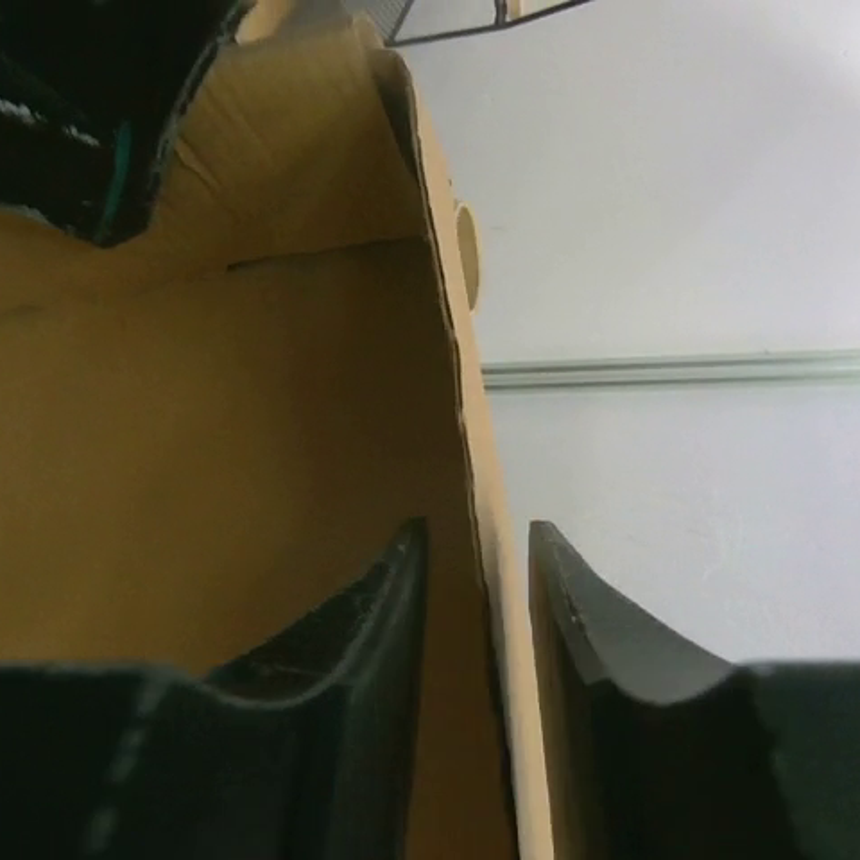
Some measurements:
Estimate the straight-line distance from the gripper tips to the box located at <185, 448>. Use cm.

9.1 cm

